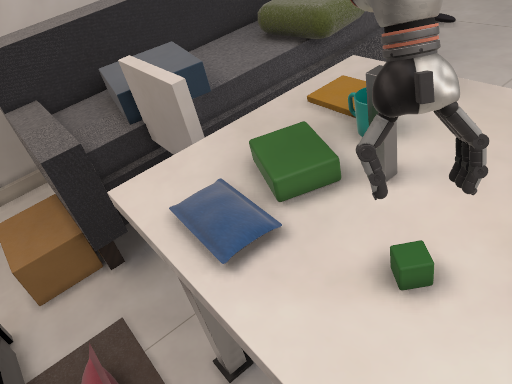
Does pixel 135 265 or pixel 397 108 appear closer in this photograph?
pixel 397 108

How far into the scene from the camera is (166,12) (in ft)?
7.265

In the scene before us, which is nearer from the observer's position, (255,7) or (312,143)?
(312,143)

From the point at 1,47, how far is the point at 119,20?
1.762 ft

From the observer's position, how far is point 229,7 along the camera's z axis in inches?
95.15

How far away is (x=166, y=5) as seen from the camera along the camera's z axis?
7.220 feet

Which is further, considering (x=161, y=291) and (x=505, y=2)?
(x=505, y=2)

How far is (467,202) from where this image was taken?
29.49 inches

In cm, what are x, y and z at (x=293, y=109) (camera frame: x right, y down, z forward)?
(10.0, -22.0, 114.9)

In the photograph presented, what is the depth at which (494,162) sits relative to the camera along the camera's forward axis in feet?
2.675

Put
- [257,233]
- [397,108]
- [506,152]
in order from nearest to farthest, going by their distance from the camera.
[397,108] → [257,233] → [506,152]

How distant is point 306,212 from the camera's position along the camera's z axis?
81.7cm

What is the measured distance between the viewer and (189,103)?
54.12 inches

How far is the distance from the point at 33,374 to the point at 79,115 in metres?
1.101

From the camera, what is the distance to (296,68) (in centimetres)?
214.7

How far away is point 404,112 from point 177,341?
4.319ft

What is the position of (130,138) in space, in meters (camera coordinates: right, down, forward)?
(-0.512, -0.218, 1.759)

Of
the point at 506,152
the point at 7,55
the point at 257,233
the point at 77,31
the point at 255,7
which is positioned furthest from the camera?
the point at 255,7

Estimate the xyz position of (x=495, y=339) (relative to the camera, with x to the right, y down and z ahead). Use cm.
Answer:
(30.6, 18.8, 55.1)

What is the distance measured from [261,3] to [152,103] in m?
1.315

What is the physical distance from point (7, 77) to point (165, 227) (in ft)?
4.897

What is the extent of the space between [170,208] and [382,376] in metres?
0.514

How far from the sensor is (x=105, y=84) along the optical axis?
6.746ft
